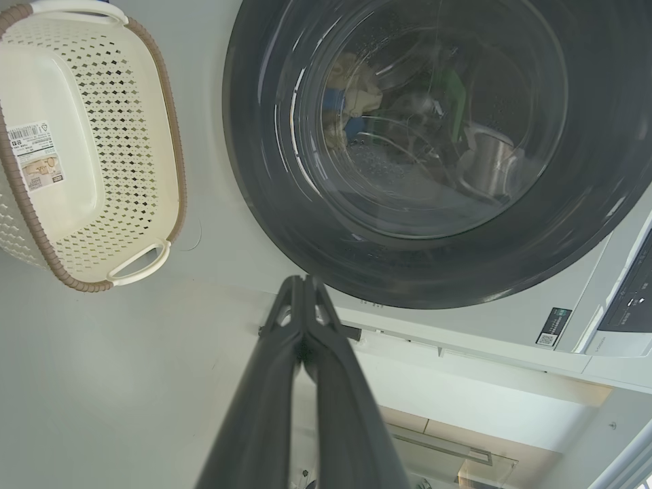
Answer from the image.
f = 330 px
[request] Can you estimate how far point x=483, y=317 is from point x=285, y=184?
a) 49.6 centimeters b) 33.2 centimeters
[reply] b
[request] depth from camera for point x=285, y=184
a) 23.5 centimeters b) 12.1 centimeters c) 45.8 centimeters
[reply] c
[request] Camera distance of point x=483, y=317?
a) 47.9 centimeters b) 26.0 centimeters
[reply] a
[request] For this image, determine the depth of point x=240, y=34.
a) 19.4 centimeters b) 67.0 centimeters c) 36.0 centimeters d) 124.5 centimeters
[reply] c
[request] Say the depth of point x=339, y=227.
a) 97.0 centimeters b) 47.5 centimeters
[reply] b
